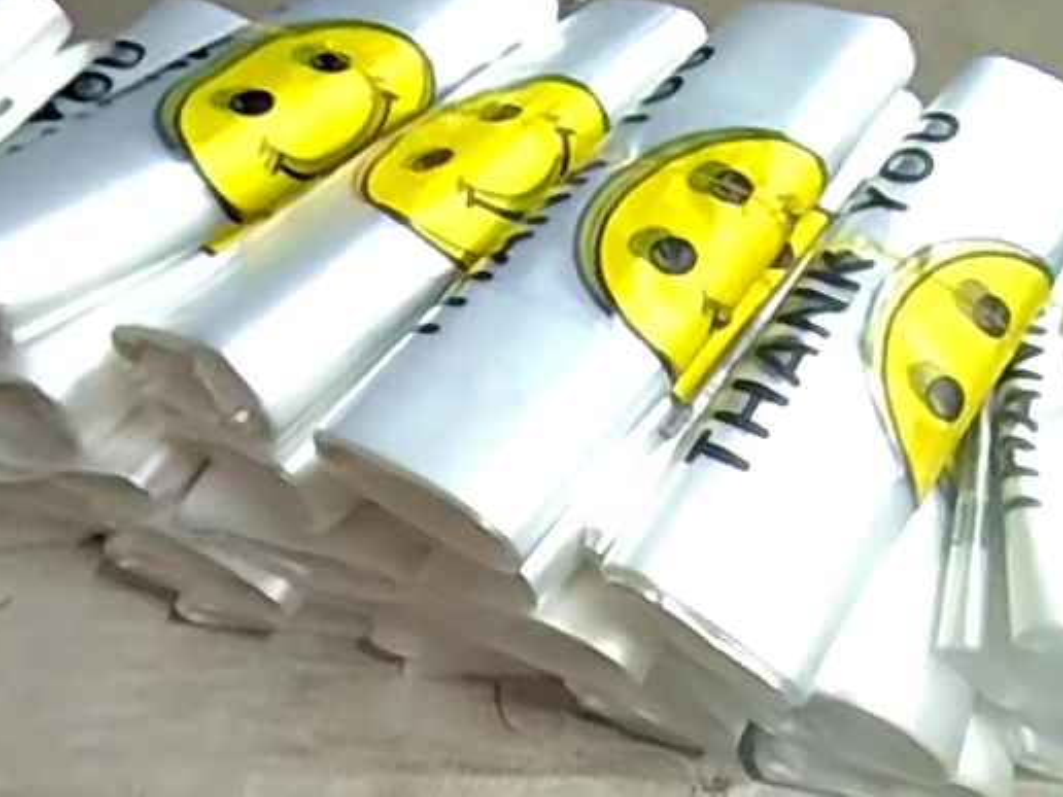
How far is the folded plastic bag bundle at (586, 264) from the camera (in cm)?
50.2
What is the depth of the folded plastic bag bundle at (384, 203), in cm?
53.5
